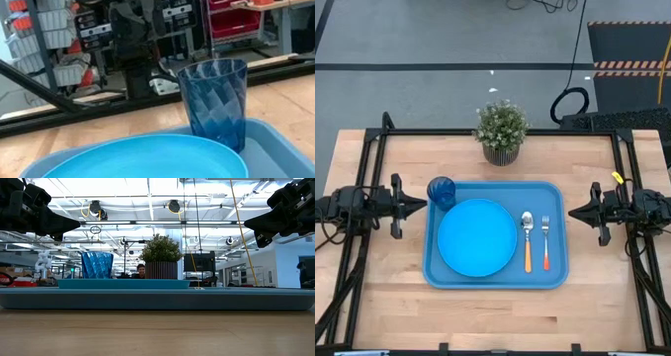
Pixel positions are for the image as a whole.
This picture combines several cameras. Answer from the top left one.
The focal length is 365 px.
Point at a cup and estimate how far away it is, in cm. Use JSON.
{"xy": [215, 102], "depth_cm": 43.6}
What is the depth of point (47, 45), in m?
2.544
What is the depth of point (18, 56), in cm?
256.9
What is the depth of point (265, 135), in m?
0.450
